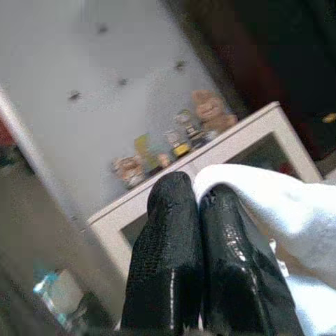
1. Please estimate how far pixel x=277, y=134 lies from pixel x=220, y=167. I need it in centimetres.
95.6cm
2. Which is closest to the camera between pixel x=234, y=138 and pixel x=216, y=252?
pixel x=216, y=252
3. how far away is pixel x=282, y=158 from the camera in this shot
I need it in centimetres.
99.8cm
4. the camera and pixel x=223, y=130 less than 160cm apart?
yes
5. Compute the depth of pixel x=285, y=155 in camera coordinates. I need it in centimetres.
98.6cm
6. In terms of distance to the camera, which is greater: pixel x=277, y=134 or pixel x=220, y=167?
pixel x=277, y=134
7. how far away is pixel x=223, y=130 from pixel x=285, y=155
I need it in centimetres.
30.5cm
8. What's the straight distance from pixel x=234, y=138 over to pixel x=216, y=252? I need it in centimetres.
93.7cm
